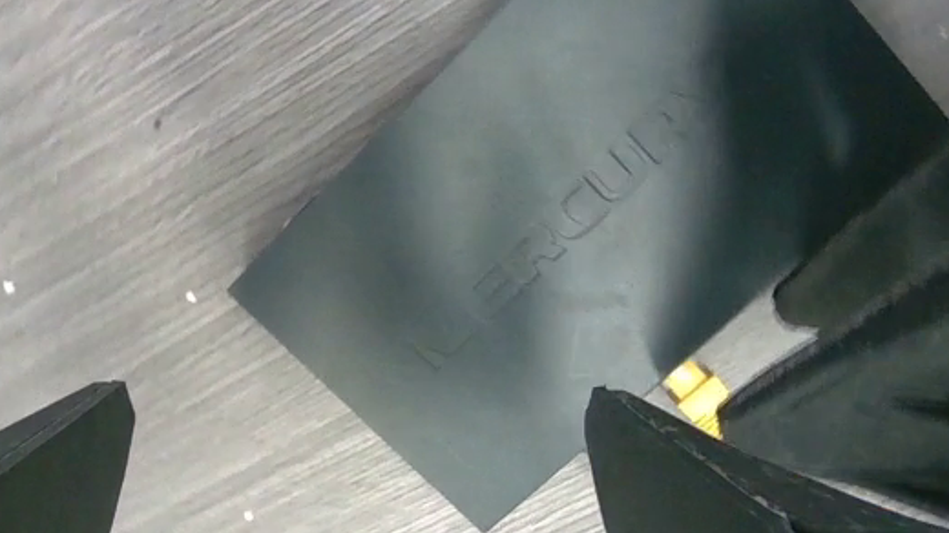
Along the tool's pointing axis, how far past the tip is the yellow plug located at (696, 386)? 0.044 m.
